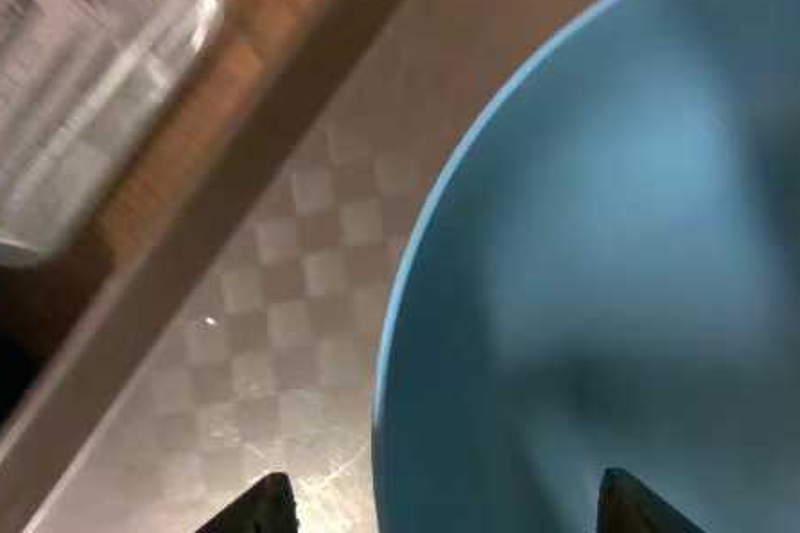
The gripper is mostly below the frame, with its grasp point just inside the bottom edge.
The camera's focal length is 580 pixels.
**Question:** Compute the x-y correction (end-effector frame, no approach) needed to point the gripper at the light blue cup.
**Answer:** right by 6.8cm; up by 0.8cm

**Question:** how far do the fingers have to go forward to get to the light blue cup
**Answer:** about 6.4cm

